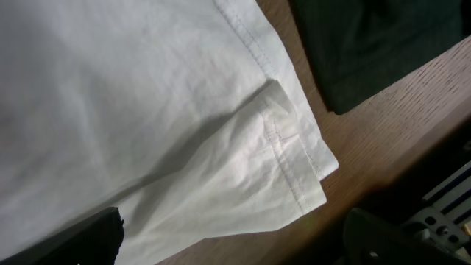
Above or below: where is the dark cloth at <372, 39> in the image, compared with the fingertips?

above

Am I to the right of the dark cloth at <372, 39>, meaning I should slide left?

no

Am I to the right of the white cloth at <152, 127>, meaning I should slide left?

yes

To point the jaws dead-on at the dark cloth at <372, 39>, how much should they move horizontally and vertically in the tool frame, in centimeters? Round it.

right 9 centimeters; up 6 centimeters

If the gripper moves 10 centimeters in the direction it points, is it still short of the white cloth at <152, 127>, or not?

no

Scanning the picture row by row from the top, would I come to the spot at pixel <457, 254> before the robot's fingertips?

no

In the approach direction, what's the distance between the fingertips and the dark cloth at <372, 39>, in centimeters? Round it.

9 centimeters

